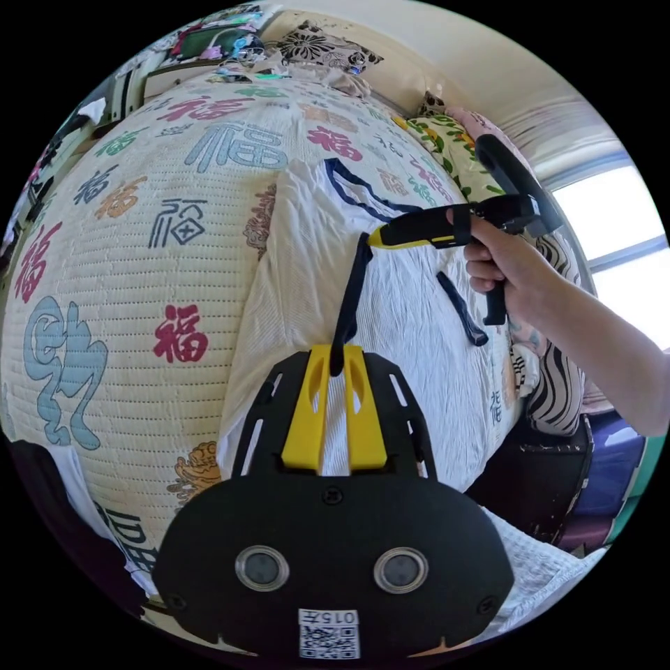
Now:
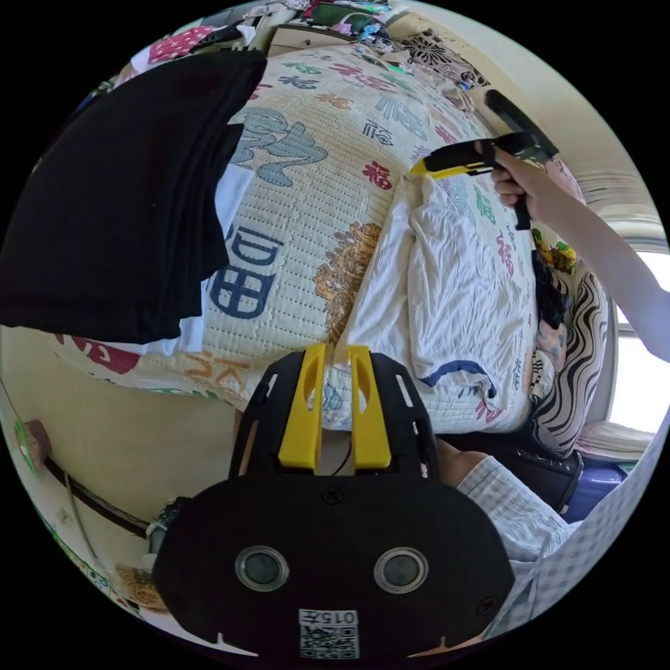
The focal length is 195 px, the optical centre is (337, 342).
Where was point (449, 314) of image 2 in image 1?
hidden
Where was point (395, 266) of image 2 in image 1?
hidden
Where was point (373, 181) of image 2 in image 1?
[175, 356]
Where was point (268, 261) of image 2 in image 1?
[143, 536]
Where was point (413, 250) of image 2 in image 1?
hidden
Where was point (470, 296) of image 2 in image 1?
hidden
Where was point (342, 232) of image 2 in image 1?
[173, 481]
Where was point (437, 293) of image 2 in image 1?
hidden
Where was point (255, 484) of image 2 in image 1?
on the gripper
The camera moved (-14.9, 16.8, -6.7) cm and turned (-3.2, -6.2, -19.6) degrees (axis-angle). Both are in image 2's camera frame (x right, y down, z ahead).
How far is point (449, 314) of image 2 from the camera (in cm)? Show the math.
In image 1: hidden, so can't triangulate
Depth by eye: about 25.0 cm
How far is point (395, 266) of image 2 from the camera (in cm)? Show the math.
In image 1: hidden, so can't triangulate
Depth by eye: about 20.1 cm
